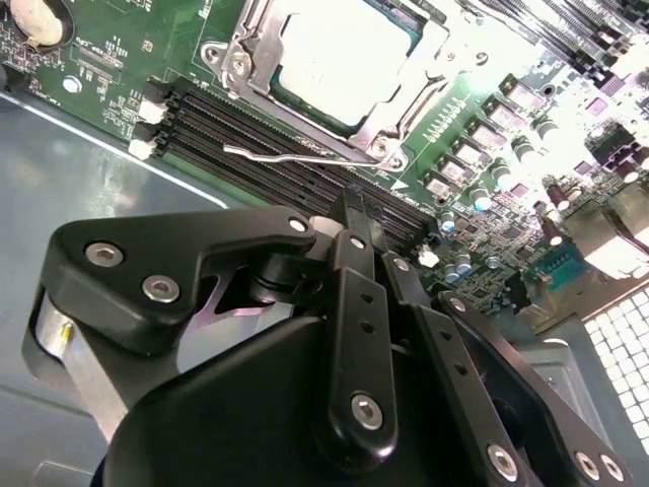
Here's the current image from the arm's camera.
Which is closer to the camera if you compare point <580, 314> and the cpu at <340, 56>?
the cpu at <340, 56>
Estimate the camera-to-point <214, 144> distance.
0.192m
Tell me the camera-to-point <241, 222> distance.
0.100m
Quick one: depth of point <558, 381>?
0.184m
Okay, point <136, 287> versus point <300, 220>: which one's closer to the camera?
point <136, 287>
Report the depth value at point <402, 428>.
0.071m
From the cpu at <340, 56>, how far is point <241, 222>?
0.091m
